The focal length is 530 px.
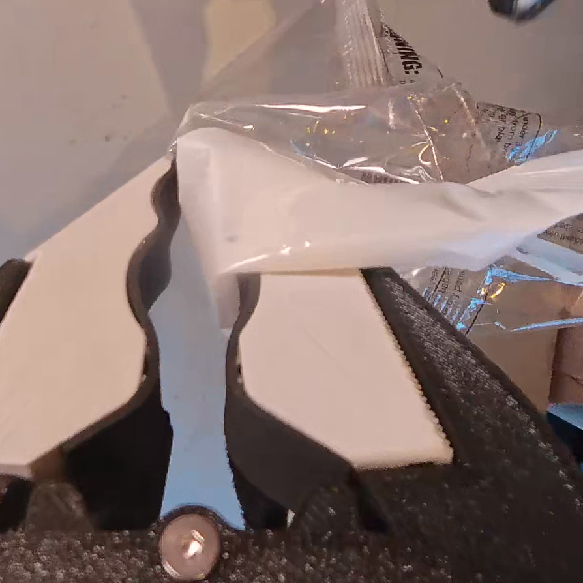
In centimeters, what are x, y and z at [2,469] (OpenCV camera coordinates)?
(-3.5, 2.1, 6.2)

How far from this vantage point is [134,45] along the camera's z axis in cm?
19.8

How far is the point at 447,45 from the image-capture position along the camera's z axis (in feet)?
0.823

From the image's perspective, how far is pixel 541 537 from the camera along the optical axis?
0.067 metres

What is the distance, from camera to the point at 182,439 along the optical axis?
26.3 centimetres

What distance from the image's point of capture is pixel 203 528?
57mm

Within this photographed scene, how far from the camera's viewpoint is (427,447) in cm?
7.3

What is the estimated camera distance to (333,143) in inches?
4.52

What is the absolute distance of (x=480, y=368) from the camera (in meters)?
0.084

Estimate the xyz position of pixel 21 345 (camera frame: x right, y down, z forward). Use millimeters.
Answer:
(-41, 8, 75)

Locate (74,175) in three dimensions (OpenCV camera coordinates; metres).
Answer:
(-0.092, -0.050, 0.205)

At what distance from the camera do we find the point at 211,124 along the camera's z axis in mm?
116
